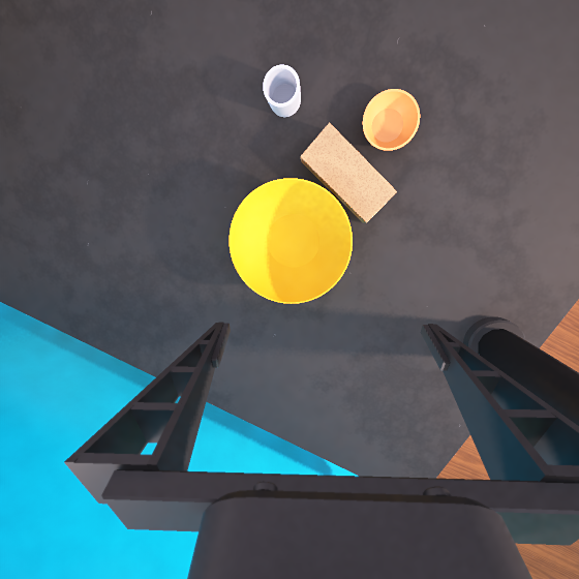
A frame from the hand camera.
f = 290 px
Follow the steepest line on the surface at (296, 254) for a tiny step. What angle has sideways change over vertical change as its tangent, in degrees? 90
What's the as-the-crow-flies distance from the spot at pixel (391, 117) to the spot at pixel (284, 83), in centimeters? 17.0
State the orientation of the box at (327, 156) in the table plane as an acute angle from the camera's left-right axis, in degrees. 43
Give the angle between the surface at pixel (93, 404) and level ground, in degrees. 90
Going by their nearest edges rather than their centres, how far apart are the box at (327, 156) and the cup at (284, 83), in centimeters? 5.6
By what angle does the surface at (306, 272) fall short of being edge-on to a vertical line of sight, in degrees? 55
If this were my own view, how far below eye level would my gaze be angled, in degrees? 75
